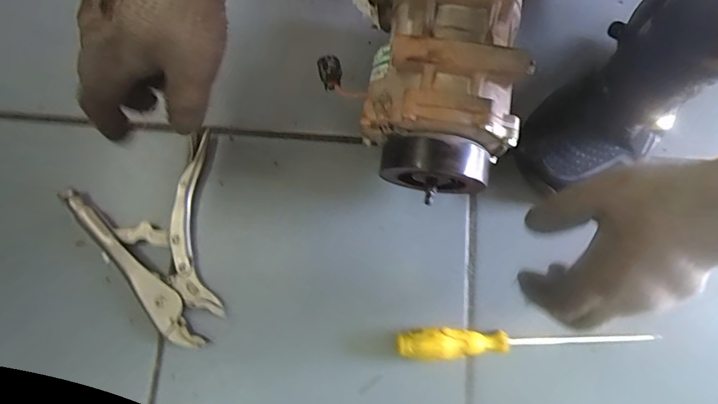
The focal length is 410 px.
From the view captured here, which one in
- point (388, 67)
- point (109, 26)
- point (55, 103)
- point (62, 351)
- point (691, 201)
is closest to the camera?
point (691, 201)

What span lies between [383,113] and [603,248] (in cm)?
19.1

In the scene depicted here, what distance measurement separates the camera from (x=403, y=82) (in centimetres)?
33.6

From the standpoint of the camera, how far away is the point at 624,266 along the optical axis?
263mm

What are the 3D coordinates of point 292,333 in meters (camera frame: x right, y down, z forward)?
(-0.067, 0.133, 0.415)

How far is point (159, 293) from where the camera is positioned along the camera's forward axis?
39.8cm

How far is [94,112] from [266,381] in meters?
0.281

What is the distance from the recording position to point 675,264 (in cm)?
25.3

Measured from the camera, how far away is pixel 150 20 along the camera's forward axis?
0.268 metres

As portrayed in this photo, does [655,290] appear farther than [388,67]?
No

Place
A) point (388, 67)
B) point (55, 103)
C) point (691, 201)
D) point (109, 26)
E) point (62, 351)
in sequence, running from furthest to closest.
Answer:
point (62, 351), point (55, 103), point (388, 67), point (109, 26), point (691, 201)

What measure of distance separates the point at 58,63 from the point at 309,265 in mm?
584

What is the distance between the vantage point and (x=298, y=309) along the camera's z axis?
42.2cm

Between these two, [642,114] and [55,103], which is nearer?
[642,114]

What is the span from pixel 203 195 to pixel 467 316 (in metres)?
0.297

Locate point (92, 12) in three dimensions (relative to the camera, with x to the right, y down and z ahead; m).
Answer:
(-0.182, -0.129, 0.279)

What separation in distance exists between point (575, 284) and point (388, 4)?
0.988 feet

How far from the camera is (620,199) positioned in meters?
0.265

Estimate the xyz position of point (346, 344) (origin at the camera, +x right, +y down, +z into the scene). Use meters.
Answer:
(-0.012, 0.142, 0.409)

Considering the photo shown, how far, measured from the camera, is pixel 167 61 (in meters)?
0.282

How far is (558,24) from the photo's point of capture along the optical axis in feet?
1.988

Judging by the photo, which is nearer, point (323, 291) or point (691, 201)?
point (691, 201)

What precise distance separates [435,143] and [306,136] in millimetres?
164
